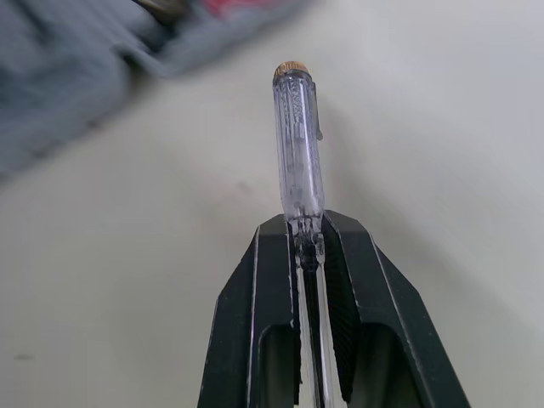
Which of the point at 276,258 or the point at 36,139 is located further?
the point at 36,139

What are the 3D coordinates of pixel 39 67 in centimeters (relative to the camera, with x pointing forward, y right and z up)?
(16.1, -11.4, 6.7)

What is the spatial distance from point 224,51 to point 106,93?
0.210 feet

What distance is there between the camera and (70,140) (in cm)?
14.9

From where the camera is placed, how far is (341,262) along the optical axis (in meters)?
0.070

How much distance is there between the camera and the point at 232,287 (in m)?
0.066

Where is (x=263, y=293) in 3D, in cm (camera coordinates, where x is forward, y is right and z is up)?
(6.3, -0.1, -1.7)

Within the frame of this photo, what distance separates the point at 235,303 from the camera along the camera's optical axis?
0.063m

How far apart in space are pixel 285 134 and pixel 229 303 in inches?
2.16

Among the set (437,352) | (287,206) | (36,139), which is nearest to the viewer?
(437,352)

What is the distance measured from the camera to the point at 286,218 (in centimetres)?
9.1

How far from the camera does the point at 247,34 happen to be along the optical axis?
18.1 centimetres

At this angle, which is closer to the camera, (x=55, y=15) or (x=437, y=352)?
(x=437, y=352)

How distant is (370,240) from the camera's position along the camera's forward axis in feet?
0.241

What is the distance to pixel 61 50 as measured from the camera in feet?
0.546

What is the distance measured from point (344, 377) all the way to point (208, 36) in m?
0.178

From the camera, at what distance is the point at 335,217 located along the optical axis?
0.088 m

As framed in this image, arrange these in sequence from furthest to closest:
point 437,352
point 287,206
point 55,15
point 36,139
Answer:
point 55,15
point 36,139
point 287,206
point 437,352

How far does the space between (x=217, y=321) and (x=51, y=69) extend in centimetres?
16.6

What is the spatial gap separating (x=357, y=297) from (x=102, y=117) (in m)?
0.144

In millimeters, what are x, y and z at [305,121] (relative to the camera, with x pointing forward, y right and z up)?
(100, 10, 25)

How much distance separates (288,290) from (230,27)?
0.539 ft

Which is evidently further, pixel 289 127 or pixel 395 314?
pixel 289 127
